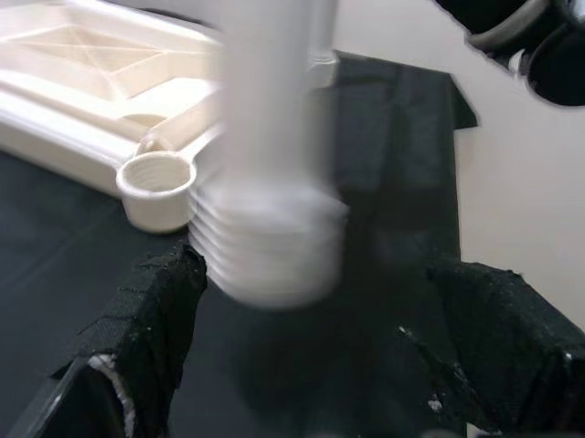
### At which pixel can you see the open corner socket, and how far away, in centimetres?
column 157, row 187, 28 centimeters

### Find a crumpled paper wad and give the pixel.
This photo doesn't show any crumpled paper wad.

